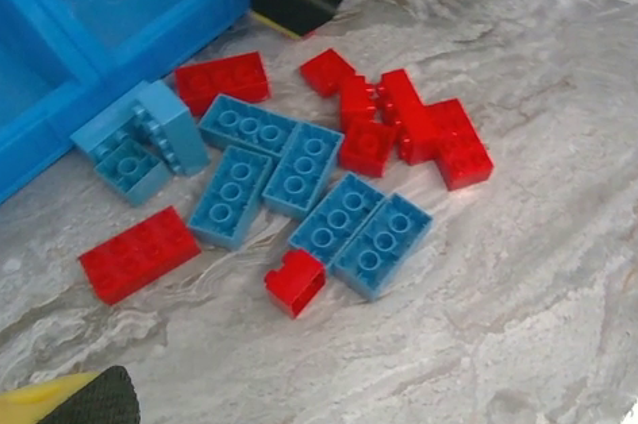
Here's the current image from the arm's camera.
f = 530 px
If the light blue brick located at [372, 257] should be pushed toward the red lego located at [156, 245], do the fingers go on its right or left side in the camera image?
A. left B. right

B

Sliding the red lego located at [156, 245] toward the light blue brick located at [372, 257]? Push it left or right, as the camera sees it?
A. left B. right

B

